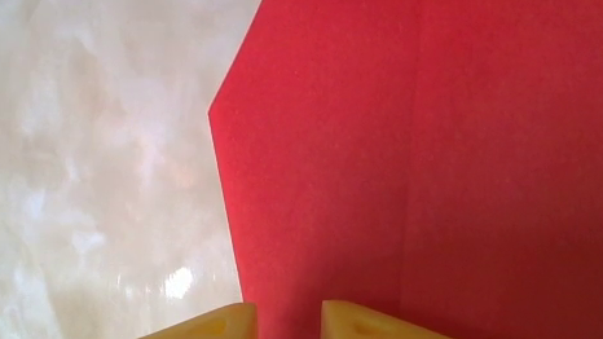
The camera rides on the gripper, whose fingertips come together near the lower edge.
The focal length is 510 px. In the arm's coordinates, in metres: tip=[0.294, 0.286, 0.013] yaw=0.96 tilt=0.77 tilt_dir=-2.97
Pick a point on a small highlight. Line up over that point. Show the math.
Small highlight: pixel (179, 282)
Going straight down, the gripper lands at: (307, 320)
Error right in the picture ≈ -0.036 m
Error up in the picture ≈ 0.002 m
Picture right, in the arm's axes = (cos(yaw), sin(yaw)) = (cos(0.96), sin(0.96)) = (0.574, 0.819)
Picture up, in the arm's axes = (-sin(yaw), cos(yaw)) = (-0.819, 0.574)
Move = error right × picture right + error up × picture up = -0.036 × (0.574, 0.819) + 0.002 × (-0.819, 0.574) = (-0.022, -0.028) m
New position = tip + move = (0.294, 0.286) + (-0.022, -0.028) = (0.272, 0.258) m
Length of the move = √((-0.022)² + (-0.028)²) = 0.036 m
Lined up before moving (within 0.02 m)? 0.036 ≥ 0.02, so no
